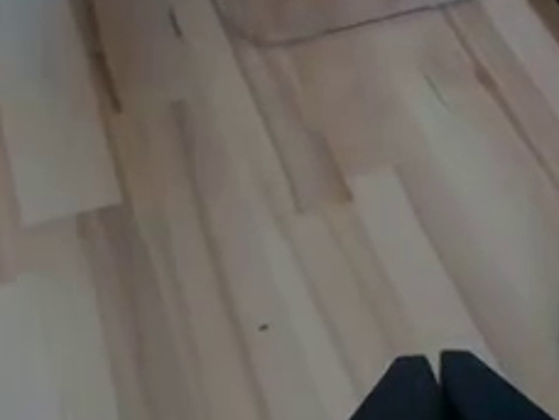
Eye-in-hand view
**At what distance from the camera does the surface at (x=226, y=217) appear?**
The depth of the surface at (x=226, y=217) is 34.2 cm.

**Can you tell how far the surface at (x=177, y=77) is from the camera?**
The surface at (x=177, y=77) has a depth from the camera of 38.9 cm.

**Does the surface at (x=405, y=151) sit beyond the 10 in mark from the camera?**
yes

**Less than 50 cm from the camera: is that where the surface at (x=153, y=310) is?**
yes

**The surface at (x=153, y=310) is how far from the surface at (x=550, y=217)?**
Taking depth into account, the surface at (x=550, y=217) and the surface at (x=153, y=310) are 17.6 cm apart.

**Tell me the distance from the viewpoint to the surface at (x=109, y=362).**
The surface at (x=109, y=362) appears at a camera distance of 30.3 cm.

